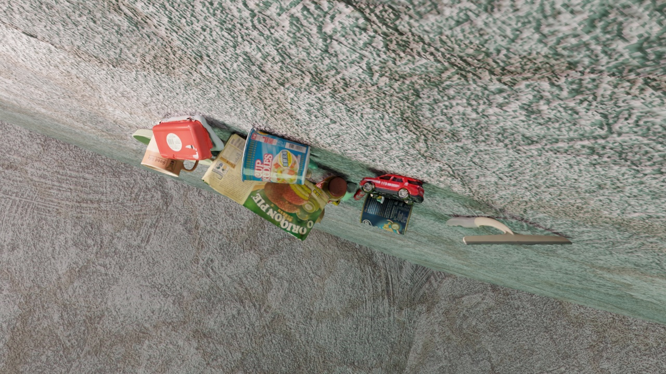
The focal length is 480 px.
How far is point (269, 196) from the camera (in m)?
0.940
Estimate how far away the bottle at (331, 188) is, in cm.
108.9
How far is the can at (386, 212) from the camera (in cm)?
112.3
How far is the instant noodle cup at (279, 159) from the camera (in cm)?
85.0
